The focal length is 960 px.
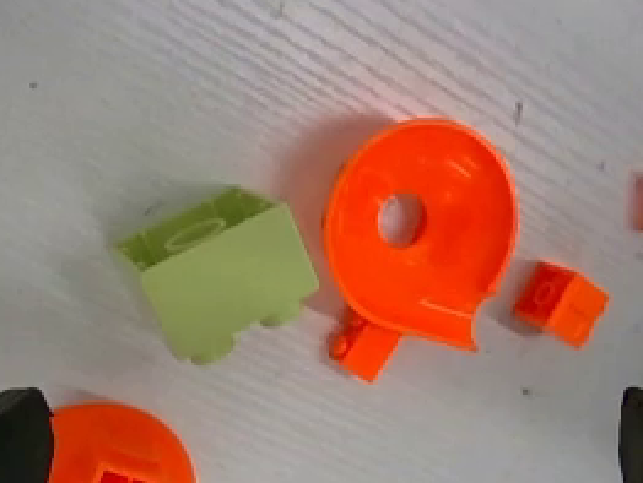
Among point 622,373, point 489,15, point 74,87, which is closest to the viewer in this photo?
point 74,87

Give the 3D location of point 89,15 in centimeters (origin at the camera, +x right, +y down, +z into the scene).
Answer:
(-4.6, -4.5, 19.6)

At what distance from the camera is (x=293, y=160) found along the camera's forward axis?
8.53 inches

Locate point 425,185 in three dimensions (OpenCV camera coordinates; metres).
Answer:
(0.024, -0.013, 0.218)

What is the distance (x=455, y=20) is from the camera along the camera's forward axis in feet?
0.743

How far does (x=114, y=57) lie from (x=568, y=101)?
11.2 centimetres

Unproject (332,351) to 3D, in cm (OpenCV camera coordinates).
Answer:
(0.3, 2.6, 22.5)

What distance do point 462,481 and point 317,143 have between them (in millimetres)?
98

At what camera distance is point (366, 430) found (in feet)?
0.771

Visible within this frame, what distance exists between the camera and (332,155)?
0.722ft

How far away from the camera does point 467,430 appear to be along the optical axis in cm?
24.6

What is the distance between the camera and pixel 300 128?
0.216 m

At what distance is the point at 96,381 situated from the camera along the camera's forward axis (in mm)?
208

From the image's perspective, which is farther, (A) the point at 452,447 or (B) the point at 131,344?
(A) the point at 452,447

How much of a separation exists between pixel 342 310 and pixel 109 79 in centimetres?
7.4

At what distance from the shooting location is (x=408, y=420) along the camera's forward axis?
239 mm

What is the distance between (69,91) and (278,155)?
1.82 inches

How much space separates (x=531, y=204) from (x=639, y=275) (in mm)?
42

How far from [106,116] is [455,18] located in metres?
0.084

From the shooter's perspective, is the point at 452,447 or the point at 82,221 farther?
the point at 452,447

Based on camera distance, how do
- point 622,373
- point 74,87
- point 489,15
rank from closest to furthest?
point 74,87 < point 489,15 < point 622,373

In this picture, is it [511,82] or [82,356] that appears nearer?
[82,356]

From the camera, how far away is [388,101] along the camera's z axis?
0.223 metres
